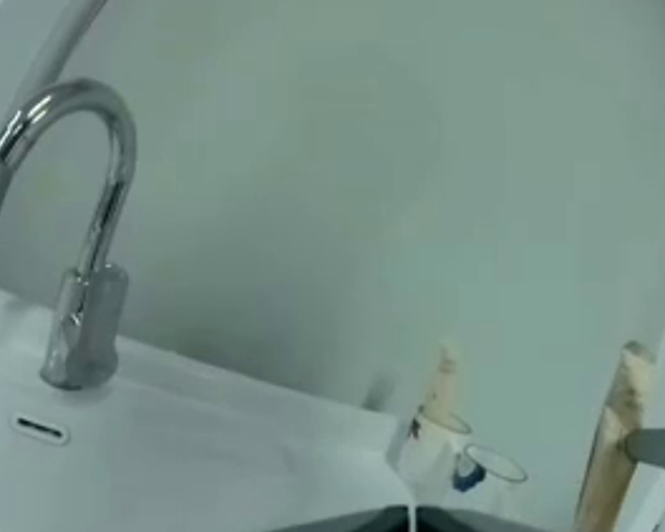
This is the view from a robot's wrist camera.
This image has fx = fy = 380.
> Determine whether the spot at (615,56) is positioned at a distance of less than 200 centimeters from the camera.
Yes.
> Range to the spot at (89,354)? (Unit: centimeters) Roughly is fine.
The camera is 29 centimeters from the spot at (89,354).
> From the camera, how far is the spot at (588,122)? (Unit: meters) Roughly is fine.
0.73 meters.
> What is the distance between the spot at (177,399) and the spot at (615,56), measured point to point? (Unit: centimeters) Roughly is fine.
Looks like 114 centimeters.
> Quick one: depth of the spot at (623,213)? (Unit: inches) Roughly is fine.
Estimated at 31 inches.
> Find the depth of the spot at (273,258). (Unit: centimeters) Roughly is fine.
59 centimeters.
